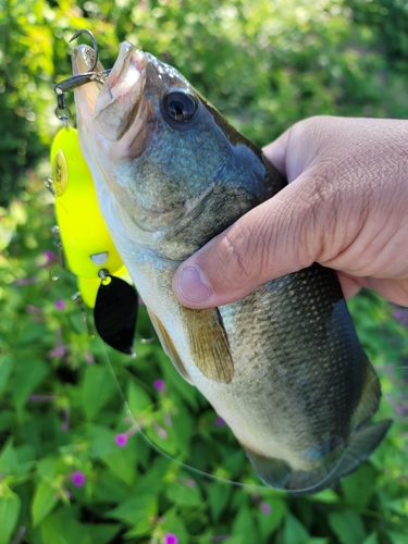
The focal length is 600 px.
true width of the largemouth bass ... 6.7 centimetres
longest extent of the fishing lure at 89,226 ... 12.0 centimetres
